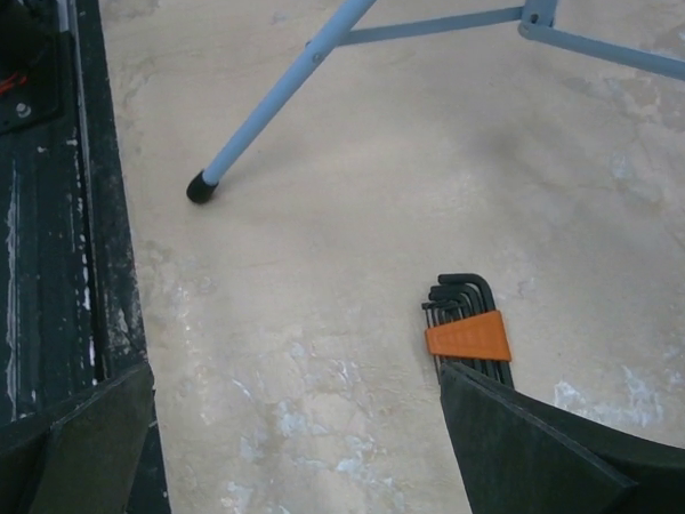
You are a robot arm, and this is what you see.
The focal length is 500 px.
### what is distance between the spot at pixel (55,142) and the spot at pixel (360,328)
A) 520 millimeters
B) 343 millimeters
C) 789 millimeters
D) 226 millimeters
B) 343 millimeters

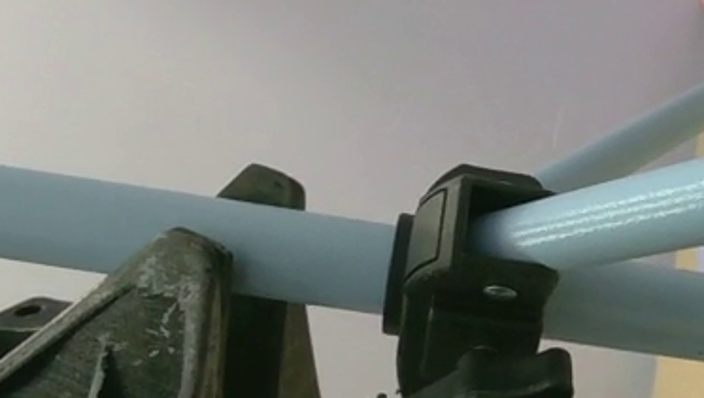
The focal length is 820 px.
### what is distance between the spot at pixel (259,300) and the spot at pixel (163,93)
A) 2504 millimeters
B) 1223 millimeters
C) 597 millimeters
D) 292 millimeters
C) 597 millimeters

